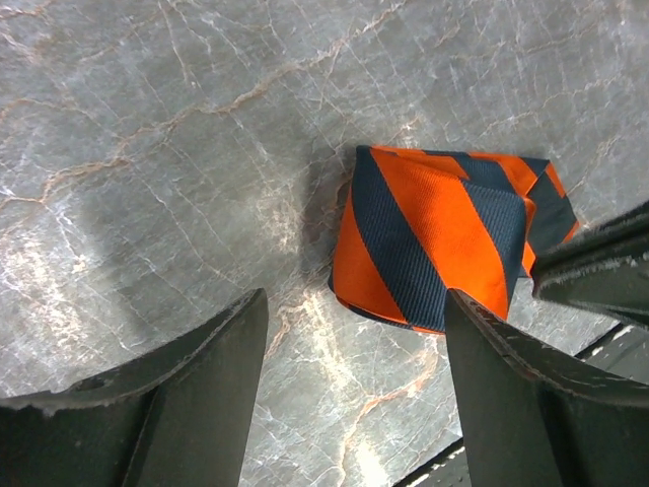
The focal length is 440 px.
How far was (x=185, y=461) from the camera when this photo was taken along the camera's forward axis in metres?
0.08

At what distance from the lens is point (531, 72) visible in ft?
0.79

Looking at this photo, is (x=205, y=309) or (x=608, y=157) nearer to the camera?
(x=205, y=309)

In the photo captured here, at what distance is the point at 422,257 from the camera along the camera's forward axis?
15.6 centimetres

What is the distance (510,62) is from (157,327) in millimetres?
221

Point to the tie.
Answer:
[431,244]

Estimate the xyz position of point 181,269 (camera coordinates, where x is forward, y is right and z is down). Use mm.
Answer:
(178, -56, 10)

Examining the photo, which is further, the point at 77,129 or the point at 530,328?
the point at 530,328

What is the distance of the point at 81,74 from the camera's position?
161mm

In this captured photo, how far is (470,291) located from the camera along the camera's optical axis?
0.16 m

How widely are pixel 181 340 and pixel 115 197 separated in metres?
0.09

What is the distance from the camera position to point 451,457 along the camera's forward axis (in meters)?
0.24

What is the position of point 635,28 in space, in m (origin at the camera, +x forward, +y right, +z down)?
(0.272, 0.206, -0.142)

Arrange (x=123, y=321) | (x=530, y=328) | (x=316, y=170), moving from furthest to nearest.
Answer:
(x=530, y=328), (x=316, y=170), (x=123, y=321)

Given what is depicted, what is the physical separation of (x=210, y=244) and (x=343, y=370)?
0.09 metres

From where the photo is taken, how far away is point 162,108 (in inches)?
6.74

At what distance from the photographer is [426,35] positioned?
212 mm

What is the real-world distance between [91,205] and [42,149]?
2.4 cm
